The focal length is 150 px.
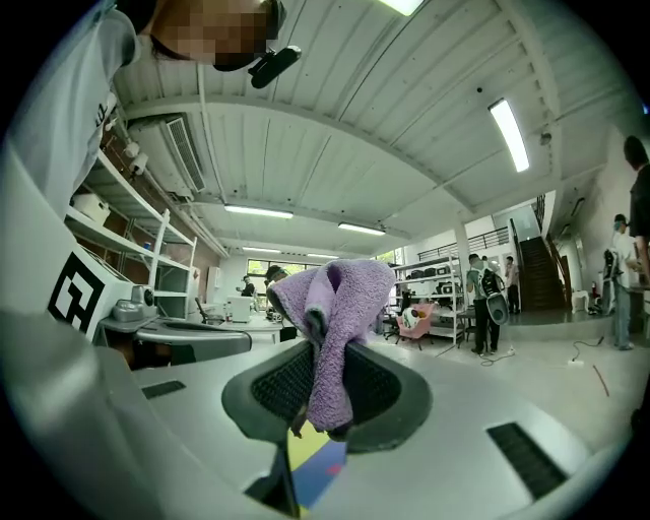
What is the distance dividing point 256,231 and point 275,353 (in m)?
4.765

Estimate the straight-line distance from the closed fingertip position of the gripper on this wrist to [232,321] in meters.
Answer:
1.775

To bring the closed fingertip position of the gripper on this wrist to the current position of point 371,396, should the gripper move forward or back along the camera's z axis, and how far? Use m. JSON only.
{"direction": "back", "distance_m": 0.040}

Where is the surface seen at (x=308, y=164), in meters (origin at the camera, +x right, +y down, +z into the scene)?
(-0.333, -1.570, 2.171)

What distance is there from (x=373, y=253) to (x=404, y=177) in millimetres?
3602

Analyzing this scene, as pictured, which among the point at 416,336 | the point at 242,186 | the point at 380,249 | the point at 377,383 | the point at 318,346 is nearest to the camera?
the point at 377,383

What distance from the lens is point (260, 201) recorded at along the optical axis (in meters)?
3.045

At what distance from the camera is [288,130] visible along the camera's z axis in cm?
157.3

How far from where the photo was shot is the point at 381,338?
12.062 feet

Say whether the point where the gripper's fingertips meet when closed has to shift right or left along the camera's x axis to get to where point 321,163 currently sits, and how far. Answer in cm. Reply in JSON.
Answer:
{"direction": "left", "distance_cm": 11.5}

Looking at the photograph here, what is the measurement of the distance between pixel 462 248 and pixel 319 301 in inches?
179.68

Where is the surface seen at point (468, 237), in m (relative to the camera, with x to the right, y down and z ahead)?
(3.758, -0.688, 3.239)

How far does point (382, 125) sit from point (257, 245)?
14.952 ft

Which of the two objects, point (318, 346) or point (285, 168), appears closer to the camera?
point (318, 346)

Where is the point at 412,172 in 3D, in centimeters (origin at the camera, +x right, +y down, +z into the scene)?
(130.3, -141.1, 200.1)

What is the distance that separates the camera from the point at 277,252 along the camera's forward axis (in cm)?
514.3

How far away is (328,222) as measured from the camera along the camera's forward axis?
3.722 meters

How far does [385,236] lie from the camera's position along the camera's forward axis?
14.921 ft

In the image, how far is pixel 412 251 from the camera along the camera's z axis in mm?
4820

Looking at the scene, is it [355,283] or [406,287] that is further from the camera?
[406,287]

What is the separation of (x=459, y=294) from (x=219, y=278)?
7164mm

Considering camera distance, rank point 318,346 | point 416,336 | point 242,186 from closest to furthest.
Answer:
point 318,346
point 242,186
point 416,336

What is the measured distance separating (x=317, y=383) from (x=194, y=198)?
3.859 meters

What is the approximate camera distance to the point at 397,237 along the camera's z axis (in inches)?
171.23

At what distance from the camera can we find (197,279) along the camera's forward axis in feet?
8.477

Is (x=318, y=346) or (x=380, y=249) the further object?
(x=380, y=249)

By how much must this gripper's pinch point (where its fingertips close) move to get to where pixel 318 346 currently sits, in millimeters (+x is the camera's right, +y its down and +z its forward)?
(0, 3, -12)
